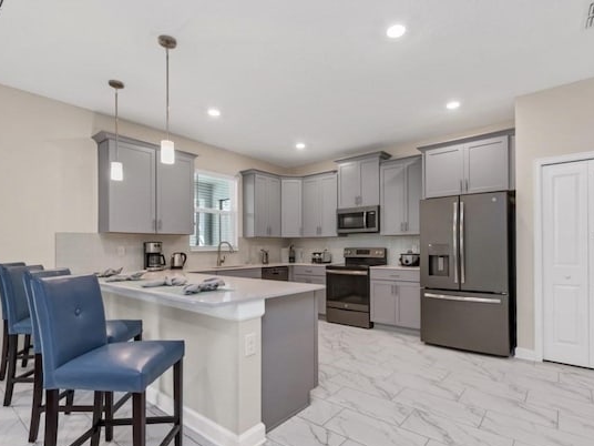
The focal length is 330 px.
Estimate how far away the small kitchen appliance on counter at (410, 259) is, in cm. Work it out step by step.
Endpoints: (398, 259), (420, 259)
Real span ~ 30.4 cm
Apparent span = 420 - 398 = 22 px
Depth = focal length * real span / apparent span = 330 * 30.4 / 22 = 456.0 cm
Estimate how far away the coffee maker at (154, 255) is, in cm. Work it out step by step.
Endpoints: (154, 241), (154, 269)
Real span ~ 36.3 cm
Apparent span = 269 - 241 = 28 px
Depth = focal length * real span / apparent span = 330 * 36.3 / 28 = 427.8 cm
